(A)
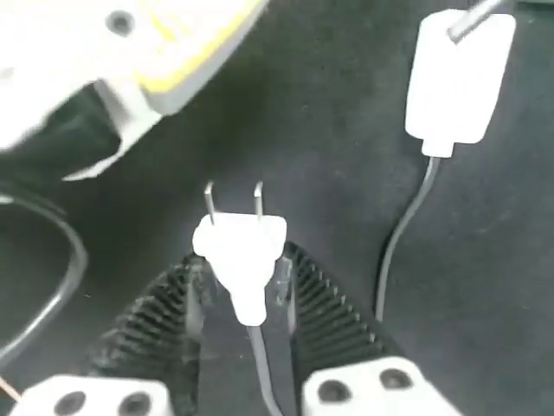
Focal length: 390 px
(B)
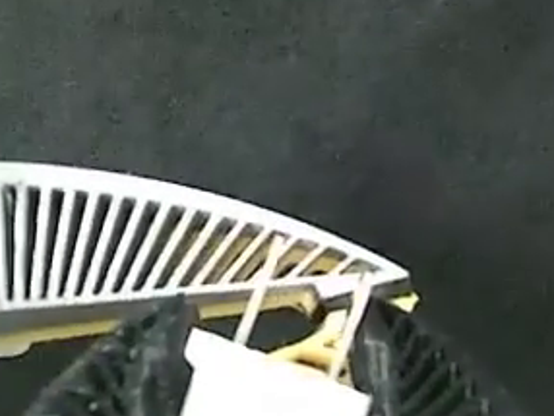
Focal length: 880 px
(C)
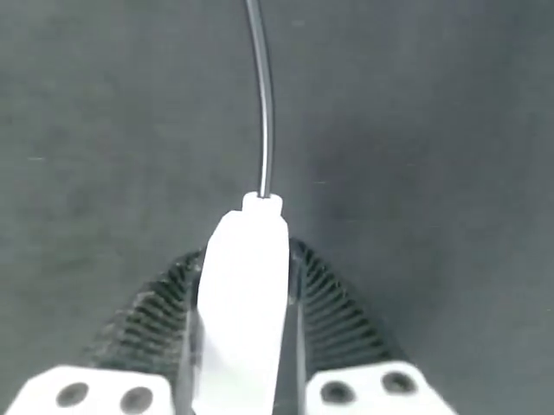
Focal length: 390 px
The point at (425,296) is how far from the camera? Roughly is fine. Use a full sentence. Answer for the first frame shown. In camera coordinates, the point at (425,296) has a depth of 21 centimeters.
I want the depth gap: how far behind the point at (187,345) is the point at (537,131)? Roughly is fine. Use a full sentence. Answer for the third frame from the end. The range offset of the point at (537,131) beyond the point at (187,345) is 9 centimeters.
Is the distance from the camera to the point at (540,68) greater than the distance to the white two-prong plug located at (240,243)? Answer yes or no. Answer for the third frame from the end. yes
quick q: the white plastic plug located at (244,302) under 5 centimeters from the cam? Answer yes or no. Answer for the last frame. no
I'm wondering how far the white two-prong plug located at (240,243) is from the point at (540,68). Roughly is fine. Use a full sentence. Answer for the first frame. The direct distance between the point at (540,68) and the white two-prong plug located at (240,243) works out to 15 centimeters.
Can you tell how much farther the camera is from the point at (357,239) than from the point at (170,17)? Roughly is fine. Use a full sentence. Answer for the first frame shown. Compared with the point at (170,17), the point at (357,239) is farther from the lens by 13 centimeters.
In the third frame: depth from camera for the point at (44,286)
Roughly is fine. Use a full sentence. The range from the camera to the point at (44,286) is 18 centimeters.
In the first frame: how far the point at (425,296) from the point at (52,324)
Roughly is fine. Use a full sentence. The estimated distance from the point at (52,324) to the point at (425,296) is 20 centimeters.
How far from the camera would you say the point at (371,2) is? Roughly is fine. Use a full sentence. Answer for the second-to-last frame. Seen from the camera, the point at (371,2) lies at a depth of 22 centimeters.
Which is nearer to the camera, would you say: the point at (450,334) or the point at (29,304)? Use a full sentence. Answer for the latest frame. Out of the point at (450,334) and the point at (29,304), closest to the camera is the point at (29,304).
